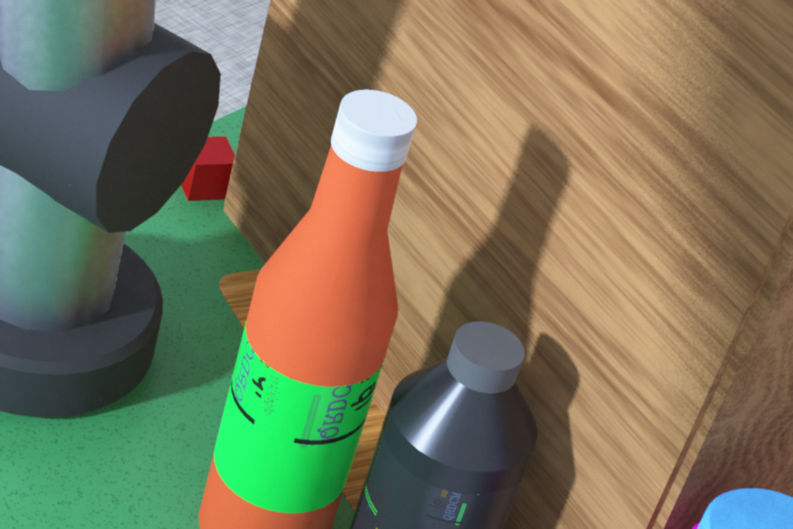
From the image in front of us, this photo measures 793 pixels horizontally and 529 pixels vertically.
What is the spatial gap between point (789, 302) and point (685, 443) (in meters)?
0.08

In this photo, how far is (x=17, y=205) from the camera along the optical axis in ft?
2.77

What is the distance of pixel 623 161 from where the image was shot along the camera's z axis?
76.5 centimetres

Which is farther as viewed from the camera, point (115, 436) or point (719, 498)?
point (115, 436)

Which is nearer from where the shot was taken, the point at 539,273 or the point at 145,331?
the point at 539,273

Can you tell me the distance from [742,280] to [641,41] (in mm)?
101

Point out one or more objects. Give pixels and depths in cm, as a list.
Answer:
- bottle [315, 336]: 76.4 cm

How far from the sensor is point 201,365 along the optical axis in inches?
37.20

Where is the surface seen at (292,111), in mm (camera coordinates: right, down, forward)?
(-53, -77, 968)

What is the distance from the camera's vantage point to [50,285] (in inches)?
34.20

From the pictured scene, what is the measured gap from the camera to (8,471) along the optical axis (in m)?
0.86

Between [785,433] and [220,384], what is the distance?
28.5cm

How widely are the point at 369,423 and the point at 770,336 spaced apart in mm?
263

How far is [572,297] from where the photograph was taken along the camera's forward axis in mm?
808

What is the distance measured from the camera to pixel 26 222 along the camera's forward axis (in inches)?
33.38

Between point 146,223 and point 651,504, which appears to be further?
point 146,223

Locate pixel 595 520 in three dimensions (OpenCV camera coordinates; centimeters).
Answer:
(8.5, 11.0, 82.3)

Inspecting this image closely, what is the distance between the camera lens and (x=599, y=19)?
2.497 ft
